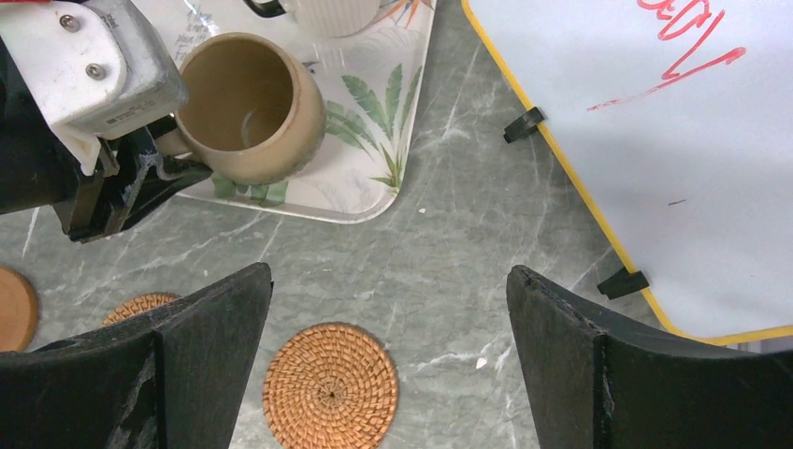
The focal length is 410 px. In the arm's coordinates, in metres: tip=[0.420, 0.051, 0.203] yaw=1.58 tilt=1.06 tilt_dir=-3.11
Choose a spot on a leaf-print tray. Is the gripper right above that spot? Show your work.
Leaf-print tray: pixel (365, 65)
Going straight down, the gripper lands at: (405, 289)
Gap right in the picture ≈ -0.036 m
Gap up in the picture ≈ 0.197 m
Picture right, in the arm's axes = (cos(yaw), sin(yaw)) = (cos(1.58), sin(1.58)) = (-0.009, 1.000)
Picture up, in the arm's axes = (-sin(yaw), cos(yaw)) = (-1.000, -0.009)
Move = gap right × picture right + gap up × picture up = -0.036 × (-0.009, 1.000) + 0.197 × (-1.000, -0.009) = (-0.197, -0.038) m
Goal = tip + move = (0.420, 0.051) + (-0.197, -0.038) = (0.223, 0.013) m
Distance to move = √((-0.197)² + (-0.038)²) = 0.201 m
Lined up (within 0.02 m)? 0.201 ≥ 0.02, so no
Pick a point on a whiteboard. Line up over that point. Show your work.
Whiteboard: pixel (654, 77)
Going straight down, the gripper lands at: (405, 289)
Gap right in the picture ≈ 0.168 m
Gap up in the picture ≈ 0.136 m
Picture right, in the arm's axes = (cos(yaw), sin(yaw)) = (cos(1.58), sin(1.58)) = (-0.009, 1.000)
Picture up, in the arm's axes = (-sin(yaw), cos(yaw)) = (-1.000, -0.009)
Move = gap right × picture right + gap up × picture up = 0.168 × (-0.009, 1.000) + 0.136 × (-1.000, -0.009) = (-0.138, 0.167) m
Goal = tip + move = (0.420, 0.051) + (-0.138, 0.167) = (0.282, 0.218) m
Distance to move = √((-0.138)² + 0.167²) = 0.217 m
Lined up already (within 0.02 m)? 0.217 ≥ 0.02, so no
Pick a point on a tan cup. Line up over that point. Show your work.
Tan cup: pixel (252, 114)
Going straight down, the gripper lands at: (405, 289)
Gap right in the picture ≈ -0.128 m
Gap up in the picture ≈ 0.142 m
Picture right, in the arm's axes = (cos(yaw), sin(yaw)) = (cos(1.58), sin(1.58)) = (-0.009, 1.000)
Picture up, in the arm's axes = (-sin(yaw), cos(yaw)) = (-1.000, -0.009)
Move = gap right × picture right + gap up × picture up = -0.128 × (-0.009, 1.000) + 0.142 × (-1.000, -0.009) = (-0.141, -0.129) m
Goal = tip + move = (0.420, 0.051) + (-0.141, -0.129) = (0.279, -0.078) m
Distance to move = √((-0.141)² + (-0.129)²) = 0.191 m
Lined up already (within 0.02 m)? 0.191 ≥ 0.02, so no
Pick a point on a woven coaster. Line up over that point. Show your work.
Woven coaster: pixel (328, 397)
Going straight down, the gripper lands at: (405, 289)
Gap right in the picture ≈ -0.060 m
Gap up in the picture ≈ -0.085 m
Picture right, in the arm's axes = (cos(yaw), sin(yaw)) = (cos(1.58), sin(1.58)) = (-0.009, 1.000)
Picture up, in the arm's axes = (-sin(yaw), cos(yaw)) = (-1.000, -0.009)
Move = gap right × picture right + gap up × picture up = -0.060 × (-0.009, 1.000) + (-0.085) × (-1.000, -0.009) = (0.086, -0.059) m
Goal = tip + move = (0.420, 0.051) + (0.086, -0.059) = (0.506, -0.008) m
Distance to move = √(0.086² + (-0.059)²) = 0.104 m
Lined up already (within 0.02 m)? 0.104 ≥ 0.02, so no
